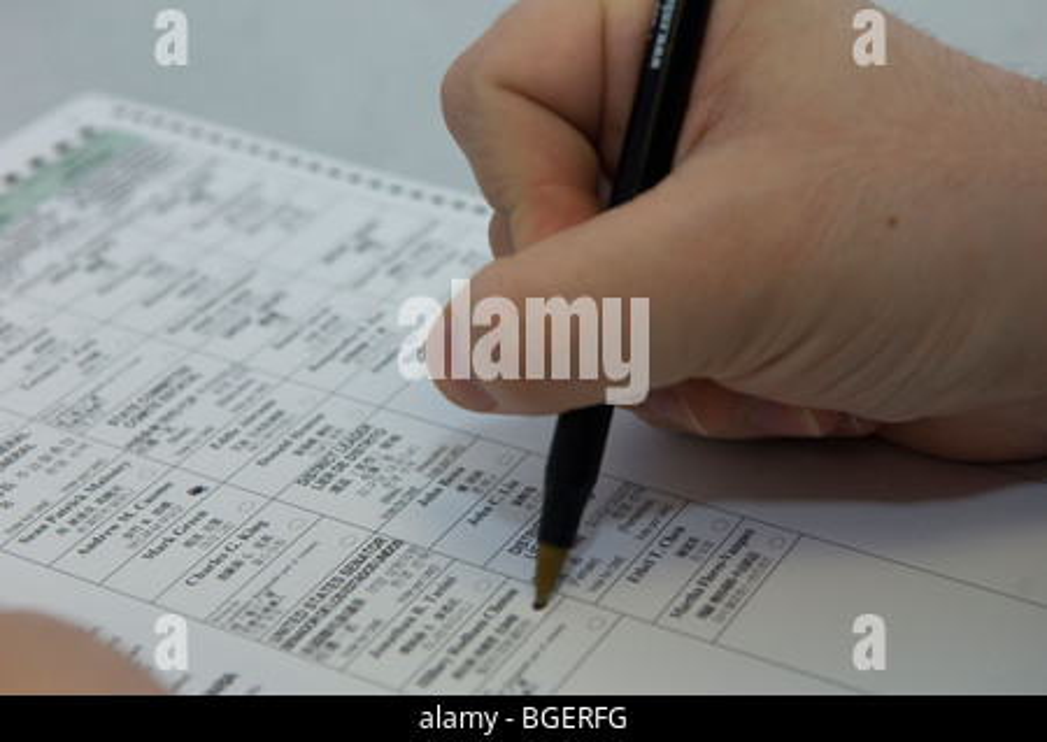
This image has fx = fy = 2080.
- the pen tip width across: 0.2 inches.
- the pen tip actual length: 0.5 inches.
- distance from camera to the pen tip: 15.7 inches.
